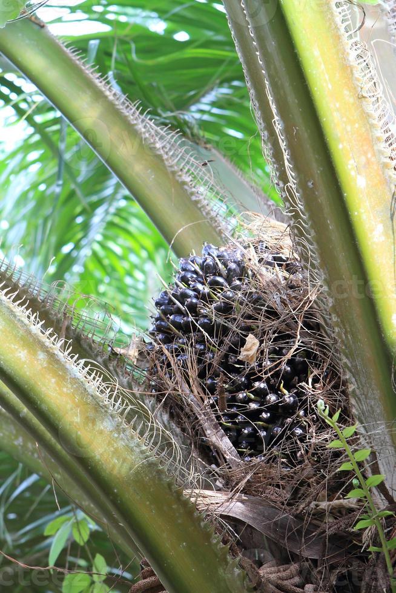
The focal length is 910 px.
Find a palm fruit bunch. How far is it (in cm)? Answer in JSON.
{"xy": [221, 337], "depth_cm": 160.1}
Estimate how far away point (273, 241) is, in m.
1.74
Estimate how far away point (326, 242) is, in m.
1.37
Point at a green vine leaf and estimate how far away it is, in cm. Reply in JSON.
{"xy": [59, 542], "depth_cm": 167.1}
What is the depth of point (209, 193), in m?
2.00
